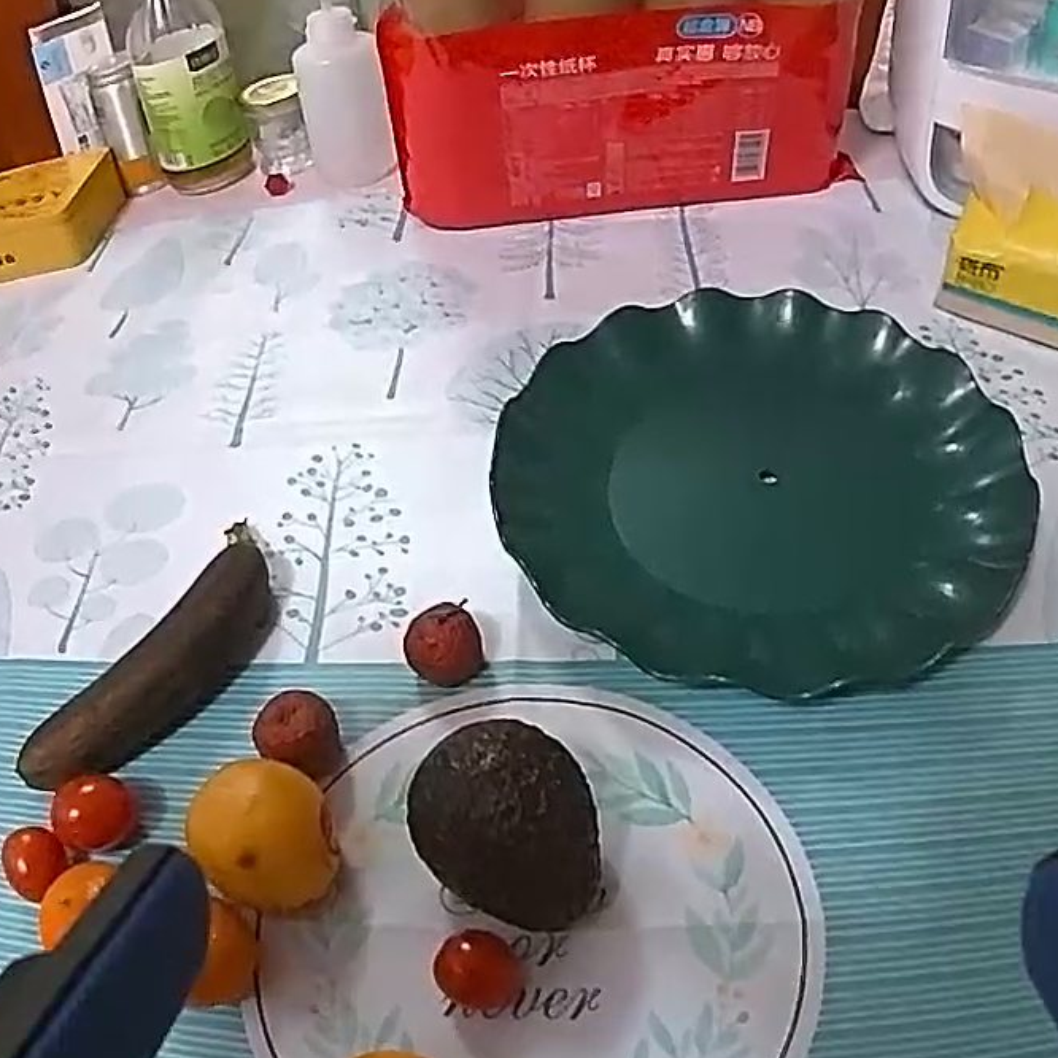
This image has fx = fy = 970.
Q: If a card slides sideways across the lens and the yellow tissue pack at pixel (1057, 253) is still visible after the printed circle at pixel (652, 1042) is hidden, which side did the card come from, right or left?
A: left
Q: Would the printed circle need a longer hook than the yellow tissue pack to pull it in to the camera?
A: no
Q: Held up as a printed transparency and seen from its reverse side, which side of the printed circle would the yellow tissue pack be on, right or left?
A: left
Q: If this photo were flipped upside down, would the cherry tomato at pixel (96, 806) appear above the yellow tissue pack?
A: yes
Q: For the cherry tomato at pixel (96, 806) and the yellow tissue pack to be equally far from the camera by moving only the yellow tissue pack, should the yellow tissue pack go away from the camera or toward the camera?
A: toward the camera
